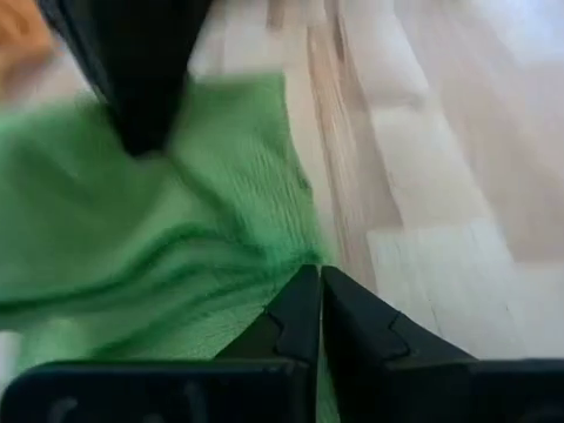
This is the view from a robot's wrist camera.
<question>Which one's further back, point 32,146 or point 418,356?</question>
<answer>point 32,146</answer>
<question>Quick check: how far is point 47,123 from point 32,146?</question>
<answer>0.8 cm</answer>
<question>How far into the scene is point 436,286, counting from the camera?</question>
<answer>12.0 cm</answer>
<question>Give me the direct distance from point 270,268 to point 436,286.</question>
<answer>5.3 cm</answer>
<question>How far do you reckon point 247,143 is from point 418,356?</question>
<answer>8.3 cm</answer>
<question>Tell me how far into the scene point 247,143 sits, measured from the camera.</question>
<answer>12.1 cm</answer>
